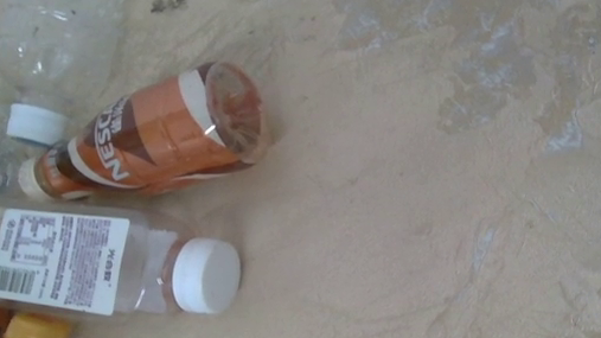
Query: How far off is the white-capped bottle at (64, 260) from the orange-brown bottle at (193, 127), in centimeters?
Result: About 11.3 cm, straight-line.
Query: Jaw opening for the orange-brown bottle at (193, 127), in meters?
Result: Maybe 0.052 m.
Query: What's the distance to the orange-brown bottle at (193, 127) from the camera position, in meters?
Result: Depth: 0.228 m.
